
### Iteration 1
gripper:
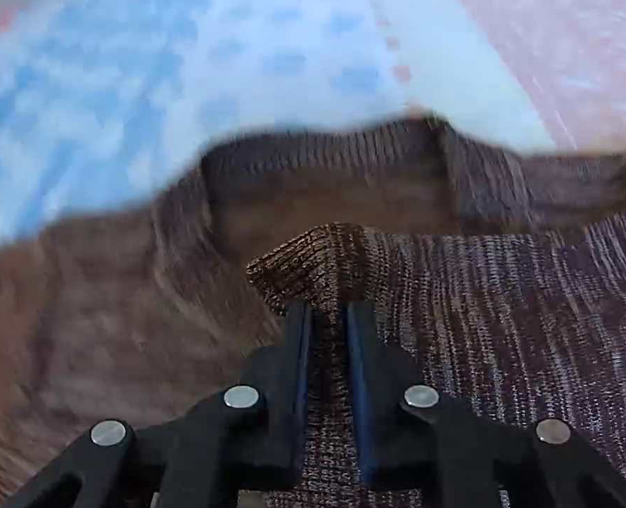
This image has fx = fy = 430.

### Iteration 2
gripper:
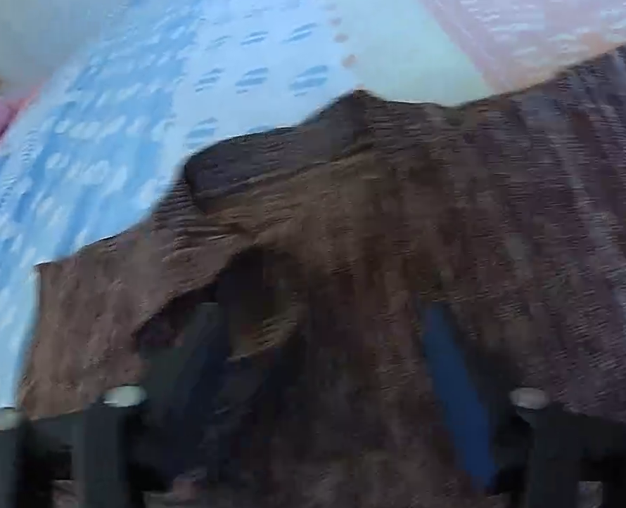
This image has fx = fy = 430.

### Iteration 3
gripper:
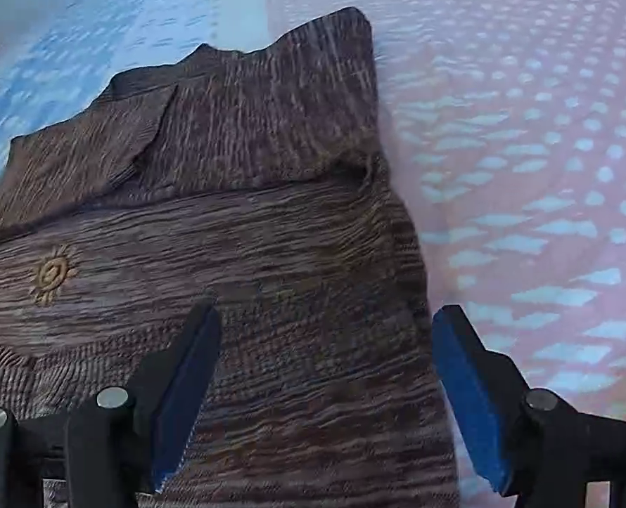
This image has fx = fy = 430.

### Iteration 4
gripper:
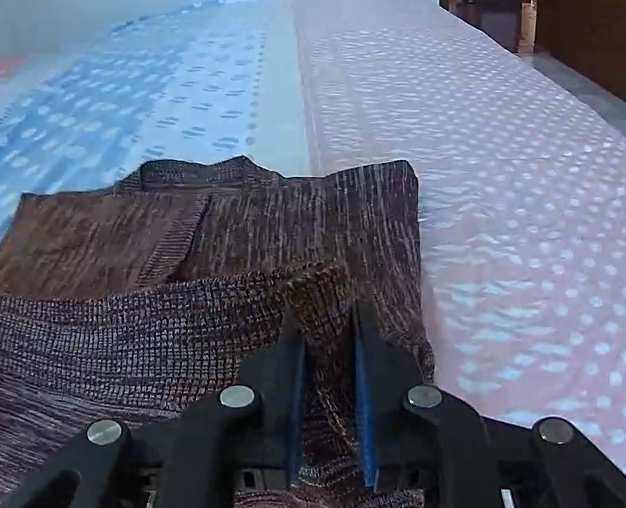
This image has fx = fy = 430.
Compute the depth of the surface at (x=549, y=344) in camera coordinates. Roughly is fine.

25 centimetres.

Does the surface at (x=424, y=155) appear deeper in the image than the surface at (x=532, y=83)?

No.

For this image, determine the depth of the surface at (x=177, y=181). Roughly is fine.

43 centimetres.

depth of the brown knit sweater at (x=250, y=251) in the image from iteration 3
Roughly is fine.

24 centimetres.

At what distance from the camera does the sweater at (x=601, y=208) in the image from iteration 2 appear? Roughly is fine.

12 centimetres.

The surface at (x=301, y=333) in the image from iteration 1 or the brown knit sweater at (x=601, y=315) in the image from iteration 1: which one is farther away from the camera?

The brown knit sweater at (x=601, y=315) in the image from iteration 1.

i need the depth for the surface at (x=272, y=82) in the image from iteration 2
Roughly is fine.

29 centimetres.

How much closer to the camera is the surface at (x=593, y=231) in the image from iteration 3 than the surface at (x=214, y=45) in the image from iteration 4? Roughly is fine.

63 centimetres.

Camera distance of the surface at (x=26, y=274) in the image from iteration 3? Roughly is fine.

29 centimetres.

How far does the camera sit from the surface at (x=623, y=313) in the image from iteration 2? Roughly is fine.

11 centimetres.

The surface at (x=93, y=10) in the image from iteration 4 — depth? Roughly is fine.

189 centimetres.

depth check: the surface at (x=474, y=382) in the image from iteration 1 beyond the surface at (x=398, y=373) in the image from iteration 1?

Yes.

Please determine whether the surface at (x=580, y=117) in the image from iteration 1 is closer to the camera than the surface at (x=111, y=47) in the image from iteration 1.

Yes.

